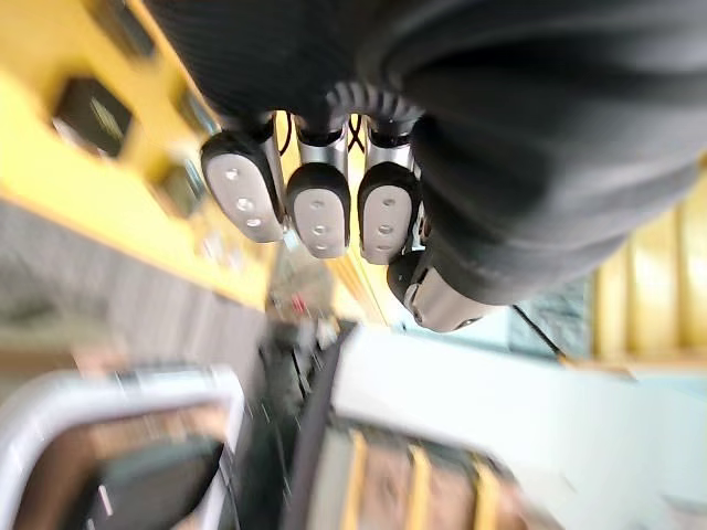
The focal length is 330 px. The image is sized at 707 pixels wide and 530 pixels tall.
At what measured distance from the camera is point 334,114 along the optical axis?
7.7cm

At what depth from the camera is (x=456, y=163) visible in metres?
0.063

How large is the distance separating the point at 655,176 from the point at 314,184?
0.239 ft

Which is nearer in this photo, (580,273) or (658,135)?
(658,135)

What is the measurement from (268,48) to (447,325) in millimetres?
80

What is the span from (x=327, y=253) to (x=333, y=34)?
71 millimetres

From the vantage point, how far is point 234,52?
0.062m

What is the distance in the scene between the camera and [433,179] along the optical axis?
0.070 metres

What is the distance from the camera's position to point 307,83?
69 mm

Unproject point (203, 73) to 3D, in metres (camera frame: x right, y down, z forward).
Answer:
(-0.033, -0.042, 0.069)

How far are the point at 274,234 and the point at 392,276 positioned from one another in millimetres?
43

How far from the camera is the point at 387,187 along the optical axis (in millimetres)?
90

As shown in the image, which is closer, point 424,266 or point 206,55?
point 206,55

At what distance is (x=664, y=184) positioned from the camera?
55mm

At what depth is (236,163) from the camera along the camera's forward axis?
90 mm

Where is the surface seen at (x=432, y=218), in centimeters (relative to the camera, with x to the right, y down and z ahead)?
(1.5, -1.3, 7.5)

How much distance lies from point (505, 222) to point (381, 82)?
0.035 meters

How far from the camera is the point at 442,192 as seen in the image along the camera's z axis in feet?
0.228

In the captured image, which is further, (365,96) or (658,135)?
(365,96)

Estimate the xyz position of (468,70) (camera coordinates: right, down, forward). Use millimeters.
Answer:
(16, -32, 52)
